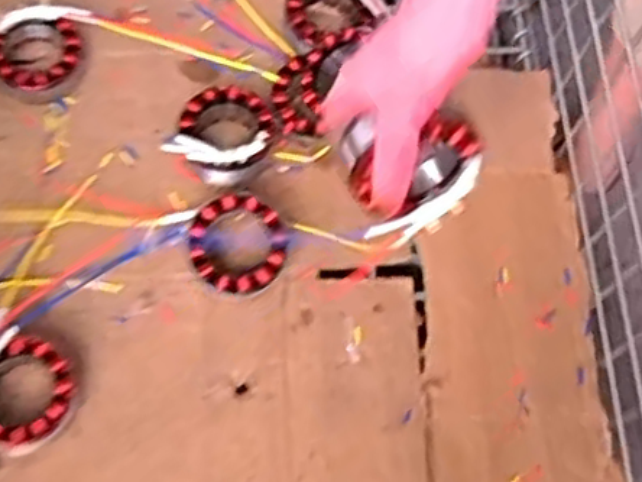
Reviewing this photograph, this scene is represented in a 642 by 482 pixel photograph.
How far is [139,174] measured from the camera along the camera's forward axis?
2.623ft

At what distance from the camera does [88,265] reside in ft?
2.463

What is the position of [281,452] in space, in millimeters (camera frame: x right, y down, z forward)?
(-32, 167, 728)

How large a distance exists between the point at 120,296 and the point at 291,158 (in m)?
0.192

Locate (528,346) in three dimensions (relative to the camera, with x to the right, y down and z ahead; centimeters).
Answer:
(17.3, 8.8, 76.8)

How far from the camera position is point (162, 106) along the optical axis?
82.1 cm

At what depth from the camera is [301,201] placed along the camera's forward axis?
79.9 cm

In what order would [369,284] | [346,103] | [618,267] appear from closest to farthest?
[346,103]
[618,267]
[369,284]

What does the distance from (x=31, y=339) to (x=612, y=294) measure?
18.38 inches

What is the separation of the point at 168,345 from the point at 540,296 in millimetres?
319

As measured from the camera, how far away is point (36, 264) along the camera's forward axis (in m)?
0.753

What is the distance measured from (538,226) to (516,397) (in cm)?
15.6

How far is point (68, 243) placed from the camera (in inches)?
30.04

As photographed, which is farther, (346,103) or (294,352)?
(294,352)

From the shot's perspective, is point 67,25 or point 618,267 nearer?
point 618,267

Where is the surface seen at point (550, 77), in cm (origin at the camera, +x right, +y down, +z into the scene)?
(21.6, -15.4, 85.1)

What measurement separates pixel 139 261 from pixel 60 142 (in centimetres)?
13.6

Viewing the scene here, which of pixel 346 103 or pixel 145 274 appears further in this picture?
pixel 145 274

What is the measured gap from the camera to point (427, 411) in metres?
0.739

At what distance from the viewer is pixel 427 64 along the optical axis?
47.5cm

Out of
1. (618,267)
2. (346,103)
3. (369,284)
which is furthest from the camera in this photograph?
(369,284)

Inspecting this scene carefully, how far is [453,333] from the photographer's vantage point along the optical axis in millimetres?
768

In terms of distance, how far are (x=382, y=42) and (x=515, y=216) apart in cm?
36.9
